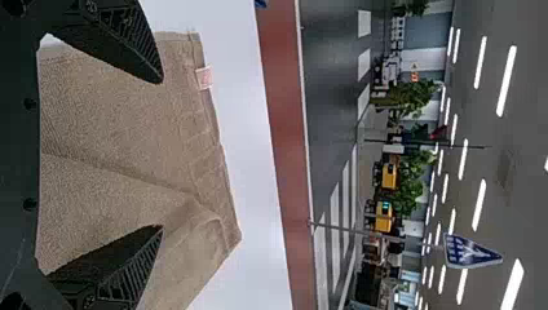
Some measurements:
Compare the depth of the spot at pixel 343,53 and the spot at pixel 389,74; which is closer to the camera?
the spot at pixel 343,53
Q: distance between the spot at pixel 343,53 and the spot at pixel 486,22? In meters, please.
4.65 metres
how far away is the spot at pixel 303,264 from the camera in this shot
In meters, please.
3.67 metres
Which is nearest the camera out of the spot at pixel 527,175 and the spot at pixel 144,172?
the spot at pixel 144,172
Who's closer to the camera, the spot at pixel 83,137 or the spot at pixel 486,22?
the spot at pixel 83,137
Between the spot at pixel 83,137 and the spot at pixel 527,175, how far is it? In meters, please.
5.26 metres
